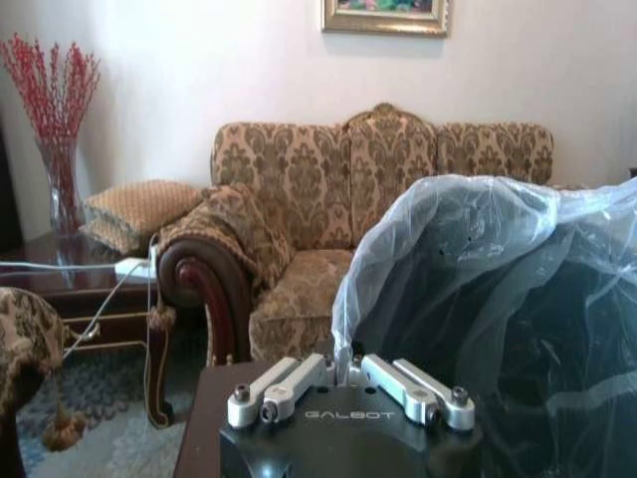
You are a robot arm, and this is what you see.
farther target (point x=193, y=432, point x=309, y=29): point x=309, y=29
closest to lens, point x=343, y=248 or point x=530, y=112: point x=343, y=248
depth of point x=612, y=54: 2.35 metres
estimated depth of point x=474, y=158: 1.96 metres
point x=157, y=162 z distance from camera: 2.00 metres
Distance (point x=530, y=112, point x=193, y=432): 2.65 metres
